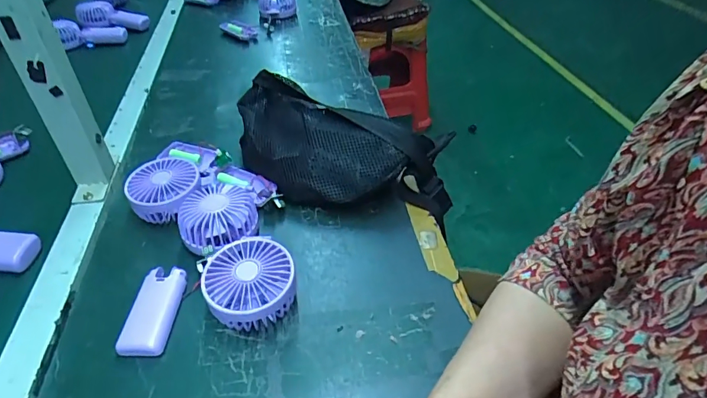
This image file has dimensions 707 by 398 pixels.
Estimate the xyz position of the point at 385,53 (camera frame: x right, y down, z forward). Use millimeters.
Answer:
(135, -652, 1931)

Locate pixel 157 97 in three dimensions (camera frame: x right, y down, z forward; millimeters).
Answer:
(-347, -180, 731)

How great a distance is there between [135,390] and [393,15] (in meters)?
1.653

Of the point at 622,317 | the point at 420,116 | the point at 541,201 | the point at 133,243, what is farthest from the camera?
the point at 420,116

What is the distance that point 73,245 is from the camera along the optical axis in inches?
18.46

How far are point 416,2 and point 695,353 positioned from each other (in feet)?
6.398

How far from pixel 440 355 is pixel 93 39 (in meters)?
0.999

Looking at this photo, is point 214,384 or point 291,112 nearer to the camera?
point 214,384

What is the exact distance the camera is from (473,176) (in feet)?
5.948

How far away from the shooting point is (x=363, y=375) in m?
0.375

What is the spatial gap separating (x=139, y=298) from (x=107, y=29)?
81.9 centimetres

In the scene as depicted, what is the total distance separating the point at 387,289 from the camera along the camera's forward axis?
44.2cm

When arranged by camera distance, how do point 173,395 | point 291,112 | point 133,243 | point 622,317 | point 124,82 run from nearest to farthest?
point 622,317, point 173,395, point 133,243, point 291,112, point 124,82

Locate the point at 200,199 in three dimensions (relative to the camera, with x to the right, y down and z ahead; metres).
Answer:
(-0.173, 0.000, 0.472)

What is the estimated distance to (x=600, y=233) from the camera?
0.284 metres

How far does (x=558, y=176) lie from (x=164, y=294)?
179.4cm

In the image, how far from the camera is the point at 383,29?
1.724 meters

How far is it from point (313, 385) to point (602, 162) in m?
1.925

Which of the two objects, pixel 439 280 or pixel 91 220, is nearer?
pixel 439 280

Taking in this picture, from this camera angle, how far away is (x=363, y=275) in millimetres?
453

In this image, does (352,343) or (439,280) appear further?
(439,280)

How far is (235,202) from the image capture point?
476 mm

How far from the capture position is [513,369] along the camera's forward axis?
12.31 inches
